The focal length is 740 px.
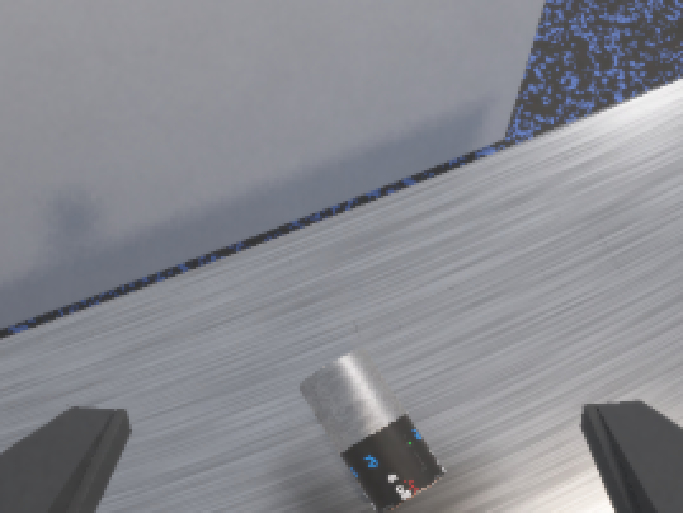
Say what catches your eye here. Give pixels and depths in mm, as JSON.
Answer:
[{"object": "battery", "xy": [371, 430], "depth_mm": 228}]

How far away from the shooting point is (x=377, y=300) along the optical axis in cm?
26.6

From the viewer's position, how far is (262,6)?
66.1 centimetres

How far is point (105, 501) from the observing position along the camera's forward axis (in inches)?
9.92

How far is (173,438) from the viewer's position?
25.7cm

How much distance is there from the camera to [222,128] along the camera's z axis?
847 millimetres

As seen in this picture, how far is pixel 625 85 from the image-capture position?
48.88 inches

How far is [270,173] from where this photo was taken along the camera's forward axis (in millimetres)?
1013
